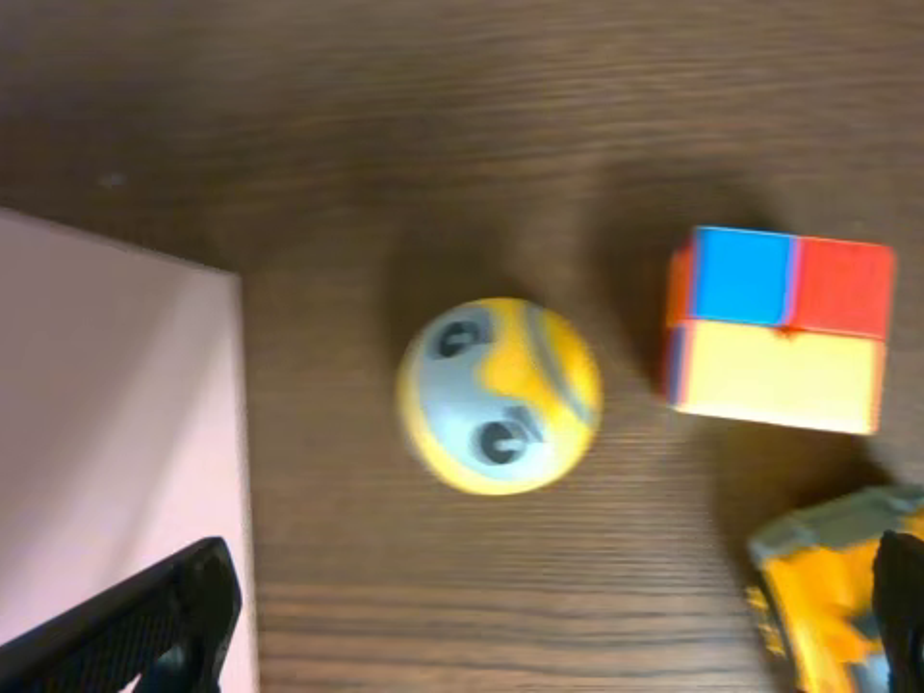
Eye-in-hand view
how far is the yellow ball at pixel <497, 376> in front of gripper along the direction its pointing
Measure in cm.
around 7.3 centimetres
What lateral offset do the fingertips have to make up to be aligned with the multicoloured cube at pixel <776, 295>? Measure in cm.
right by 6.3 centimetres
Can you see if the yellow ball at pixel <497, 376> is left of the fingertips?
yes
From the fingertips, how far forward (along the gripper axis) is the multicoloured cube at pixel <776, 295>? Measure in cm.
around 8.3 centimetres
